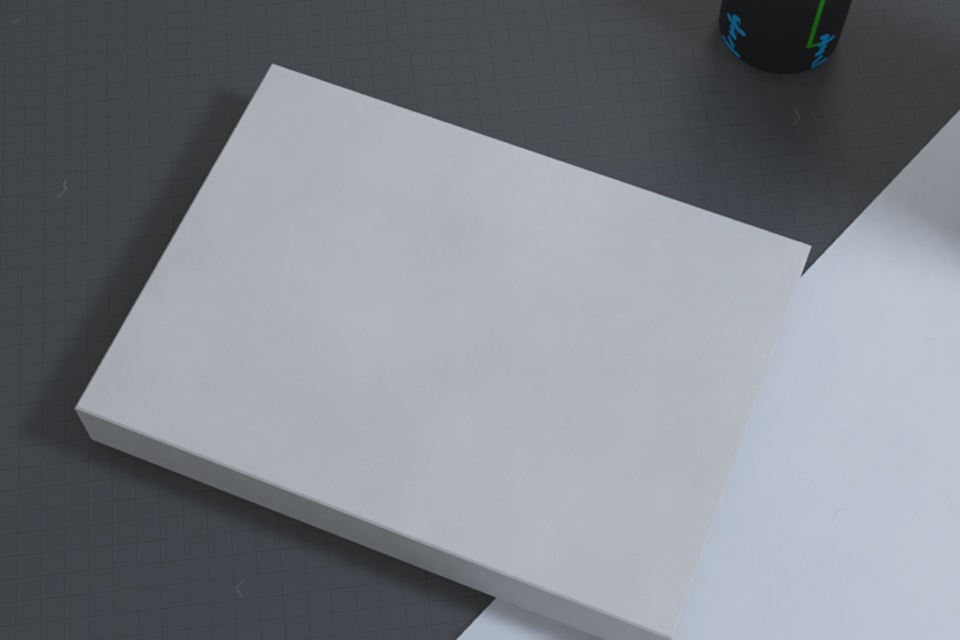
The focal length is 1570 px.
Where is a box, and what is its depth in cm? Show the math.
Position in the image: (453, 354)
Opposite edges: (165, 251), (737, 453)
Apparent size = sqrt((737 - 165)^2 + (453 - 251)^2) = 607 px
Physical size: about 22.7 cm
Distance from the camera = focal length * physical size / apparent size = 1570 * 22.7 / 607 = 58.7 cm
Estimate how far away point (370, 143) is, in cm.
62.2
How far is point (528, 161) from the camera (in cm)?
61.9
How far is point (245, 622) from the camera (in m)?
0.565
